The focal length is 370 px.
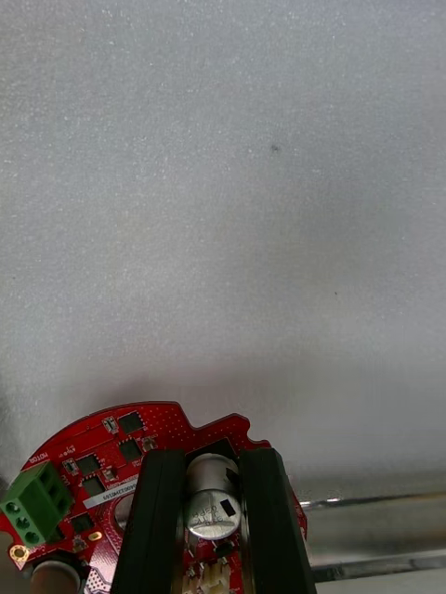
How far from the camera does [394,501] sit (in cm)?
17.0

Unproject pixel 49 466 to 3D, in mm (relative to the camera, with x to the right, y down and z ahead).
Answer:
(-51, 56, 112)

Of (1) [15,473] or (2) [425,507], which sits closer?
(1) [15,473]

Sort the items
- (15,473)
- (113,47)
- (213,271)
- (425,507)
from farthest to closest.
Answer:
(425,507) → (15,473) → (213,271) → (113,47)

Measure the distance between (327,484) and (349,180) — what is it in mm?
136

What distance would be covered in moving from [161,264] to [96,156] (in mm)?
38

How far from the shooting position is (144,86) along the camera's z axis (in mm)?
102

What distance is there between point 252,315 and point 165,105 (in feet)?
0.239

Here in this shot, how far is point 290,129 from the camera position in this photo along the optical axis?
0.110 meters

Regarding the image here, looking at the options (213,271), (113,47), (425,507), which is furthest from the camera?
(425,507)

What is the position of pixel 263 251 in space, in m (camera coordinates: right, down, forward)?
(0.017, -0.012, 0.123)

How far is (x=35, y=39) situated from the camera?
95 mm

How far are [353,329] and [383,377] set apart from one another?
2.8 cm

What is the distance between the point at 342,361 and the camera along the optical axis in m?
0.142

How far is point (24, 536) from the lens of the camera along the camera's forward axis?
0.355 feet

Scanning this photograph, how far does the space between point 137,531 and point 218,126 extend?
10.5cm

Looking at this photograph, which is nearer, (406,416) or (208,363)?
(208,363)

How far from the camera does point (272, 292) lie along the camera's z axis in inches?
5.06

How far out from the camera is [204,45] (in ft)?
0.327

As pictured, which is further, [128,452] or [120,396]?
[120,396]

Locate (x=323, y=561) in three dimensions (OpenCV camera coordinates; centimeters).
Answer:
(4.5, 11.3, 14.9)

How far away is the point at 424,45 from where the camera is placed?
0.105 meters

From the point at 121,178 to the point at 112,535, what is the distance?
0.381ft
